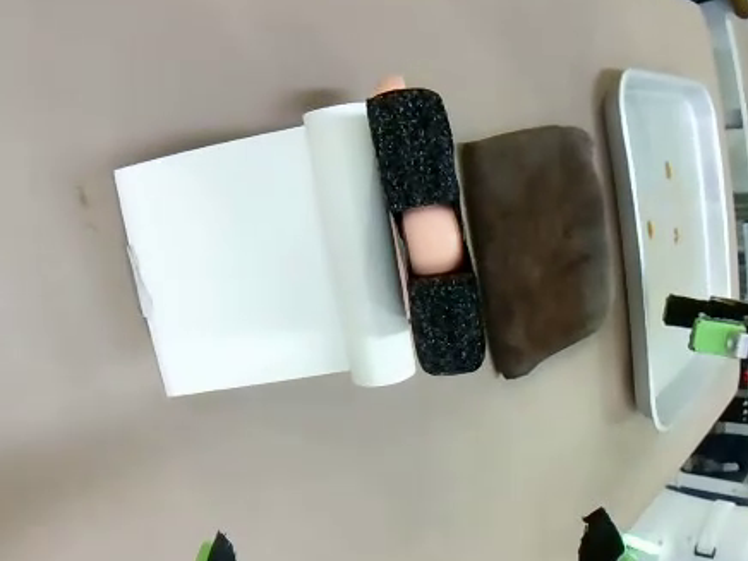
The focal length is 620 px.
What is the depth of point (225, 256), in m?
0.249
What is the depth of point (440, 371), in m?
0.176
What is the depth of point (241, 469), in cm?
29.9
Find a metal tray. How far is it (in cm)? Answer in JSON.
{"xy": [659, 115], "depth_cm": 59.6}
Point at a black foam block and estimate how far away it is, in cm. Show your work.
Pixel: (409, 119)
Edges: (377, 157), (451, 142)
Size in the image = √((451 − 377)² + (157 − 142)²) = 76 px
Real size ≈ 2.1 cm
Depth = focal length × real size / size in the image = 620 × 2.1 / 76 = 17.1 cm
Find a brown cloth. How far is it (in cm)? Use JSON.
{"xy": [534, 198], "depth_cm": 42.3}
